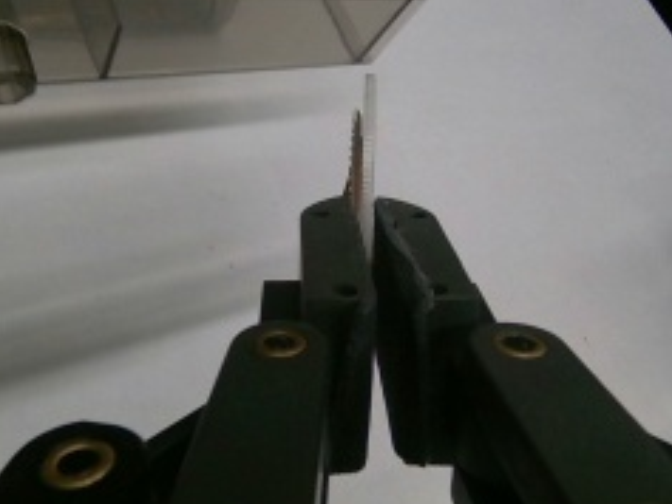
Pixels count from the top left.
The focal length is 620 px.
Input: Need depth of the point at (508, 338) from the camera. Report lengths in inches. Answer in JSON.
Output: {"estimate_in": 3.0}
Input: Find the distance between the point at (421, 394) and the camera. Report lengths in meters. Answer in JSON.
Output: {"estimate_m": 0.083}
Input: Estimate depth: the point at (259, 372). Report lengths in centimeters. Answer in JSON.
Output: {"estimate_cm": 7.0}
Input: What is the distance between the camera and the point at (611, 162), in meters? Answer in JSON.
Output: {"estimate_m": 0.350}
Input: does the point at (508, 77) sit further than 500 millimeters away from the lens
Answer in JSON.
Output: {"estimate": false}
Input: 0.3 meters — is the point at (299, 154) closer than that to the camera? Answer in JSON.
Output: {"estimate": true}
